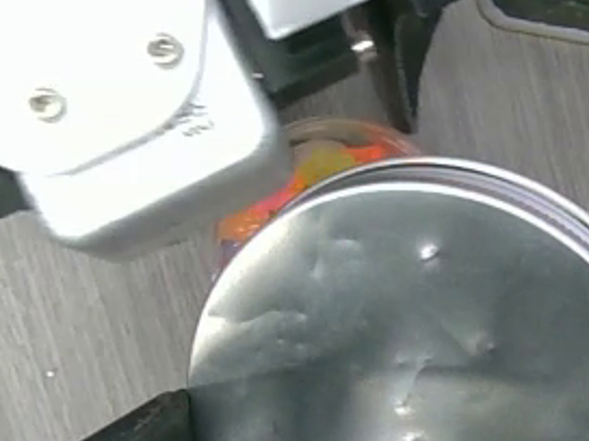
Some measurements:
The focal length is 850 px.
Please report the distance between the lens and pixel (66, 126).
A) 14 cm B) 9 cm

A

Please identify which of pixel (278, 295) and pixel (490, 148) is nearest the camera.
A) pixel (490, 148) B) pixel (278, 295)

B

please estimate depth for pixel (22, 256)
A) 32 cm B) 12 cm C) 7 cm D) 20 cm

A

